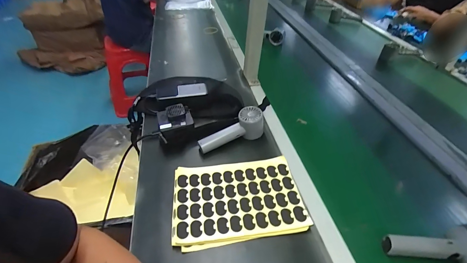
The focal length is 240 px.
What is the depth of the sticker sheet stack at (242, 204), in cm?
44.9
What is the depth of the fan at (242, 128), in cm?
54.8
